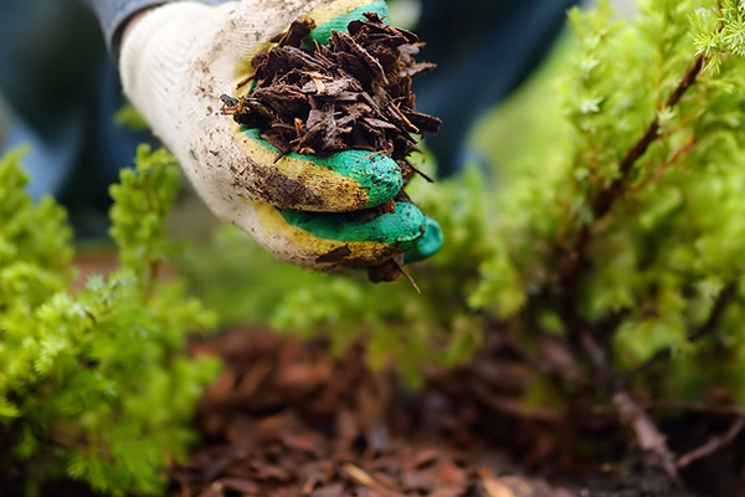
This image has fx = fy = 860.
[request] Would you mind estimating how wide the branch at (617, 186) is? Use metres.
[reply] I'd say 0.007m.
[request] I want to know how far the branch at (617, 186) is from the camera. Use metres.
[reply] Close to 0.385m.
